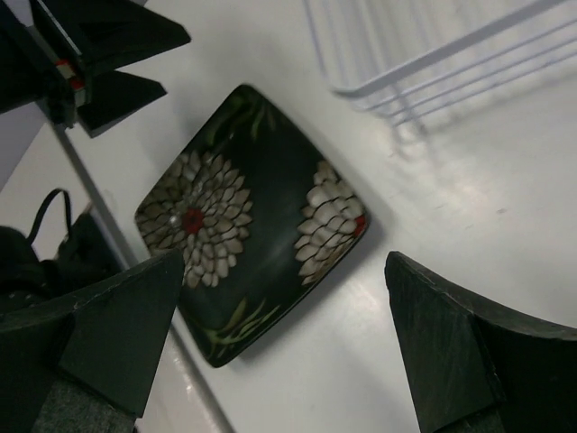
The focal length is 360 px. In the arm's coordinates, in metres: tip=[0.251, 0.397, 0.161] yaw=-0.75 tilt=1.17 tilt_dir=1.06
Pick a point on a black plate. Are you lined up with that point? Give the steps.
Black plate: at (261, 216)
Where the gripper would land if it went straight down: (380, 276)
Gap right in the image ≈ -0.102 m
Gap up in the image ≈ 0.055 m
Image right, in the arm's axes = (cos(yaw), sin(yaw)) = (cos(-0.75), sin(-0.75)) = (0.732, -0.682)
Image up, in the arm's axes = (-sin(yaw), cos(yaw)) = (0.682, 0.732)
Move = gap right × image right + gap up × image up = -0.102 × (0.732, -0.682) + 0.055 × (0.682, 0.732) = (-0.037, 0.110) m
Target = tip + move = (0.251, 0.397) + (-0.037, 0.110) = (0.214, 0.507) m
Length of the move = √((-0.037)² + 0.110²) = 0.116 m
Lined up (within 0.02 m)? 0.116 ≥ 0.02, so no
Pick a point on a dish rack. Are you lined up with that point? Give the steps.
Dish rack: at (421, 63)
Where the gripper would land if it went straight down: (380, 276)
Gap right in the image ≈ 0.059 m
Gap up in the image ≈ 0.091 m
Image right, in the arm's axes = (cos(yaw), sin(yaw)) = (cos(-0.75), sin(-0.75)) = (0.732, -0.682)
Image up, in the arm's axes = (-sin(yaw), cos(yaw)) = (0.682, 0.732)
Move = gap right × image right + gap up × image up = 0.059 × (0.732, -0.682) + 0.091 × (0.682, 0.732) = (0.105, 0.026) m
Target = tip + move = (0.251, 0.397) + (0.105, 0.026) = (0.356, 0.423) m
Length of the move = √(0.105² + 0.026²) = 0.108 m
Lined up (within 0.02 m)? 0.108 ≥ 0.02, so no
